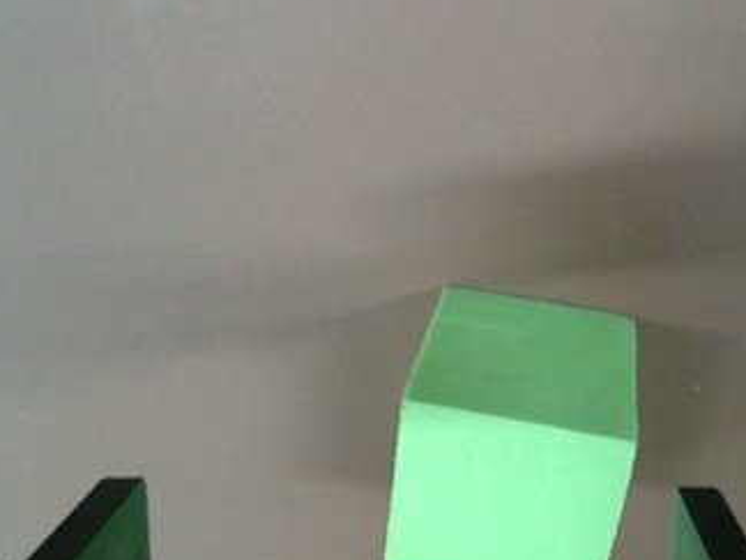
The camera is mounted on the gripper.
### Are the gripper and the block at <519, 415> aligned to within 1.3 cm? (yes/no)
No

